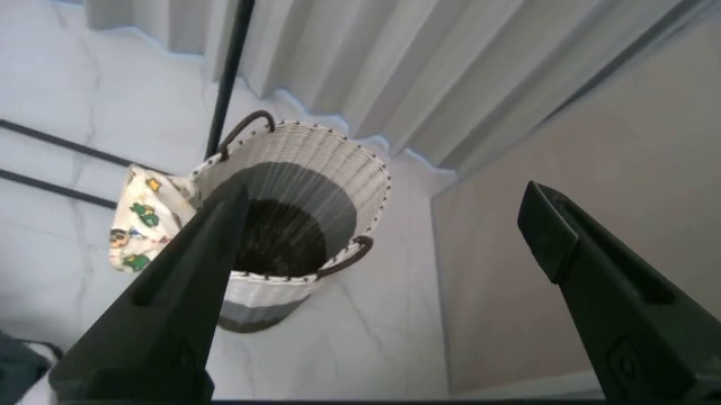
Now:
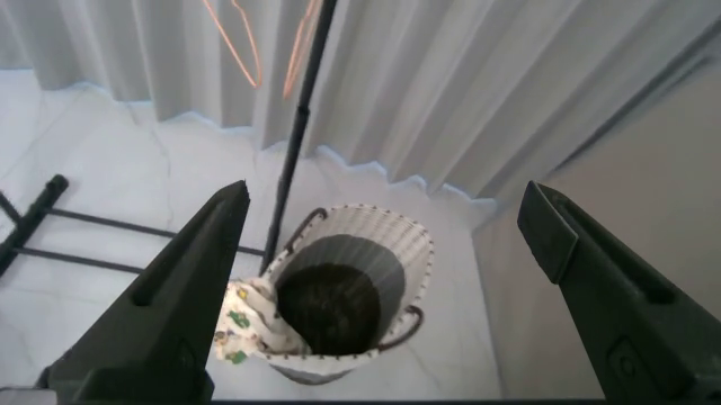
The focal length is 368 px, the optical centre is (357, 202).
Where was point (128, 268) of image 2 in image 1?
[27, 181]
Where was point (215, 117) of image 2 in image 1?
[161, 37]
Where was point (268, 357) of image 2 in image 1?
hidden
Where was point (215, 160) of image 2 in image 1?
[156, 83]
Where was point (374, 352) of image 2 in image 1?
[312, 277]
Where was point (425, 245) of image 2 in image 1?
[382, 182]
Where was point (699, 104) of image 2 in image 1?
[672, 65]
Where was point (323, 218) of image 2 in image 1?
[270, 131]
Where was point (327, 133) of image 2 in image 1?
[288, 74]
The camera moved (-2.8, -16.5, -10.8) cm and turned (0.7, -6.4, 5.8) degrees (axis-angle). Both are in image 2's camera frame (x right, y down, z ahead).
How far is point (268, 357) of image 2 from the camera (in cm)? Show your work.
Same point in image 1: hidden, so can't triangulate
Depth by eye ≈ 70.0 cm
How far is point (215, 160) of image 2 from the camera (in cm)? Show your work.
Same point in image 1: (156, 83)
Lens distortion: small
Corrected for the turn = (156, 83) rotated by (-0.7, 6.4, -5.8) degrees = (197, 112)
Disparity in y = 112 − 160 = -48 px
Pixels from centre = 112 − 202 = -90 px
Depth = (focal length × move down − pixels from centre × move ahead) ÷ disparity = (368 × (-16.5) − (-90) × (-10.8)) ÷ (-48) = (-6072 − 972) ÷ (-48) = -7044 ÷ (-48) = 146.8 cm
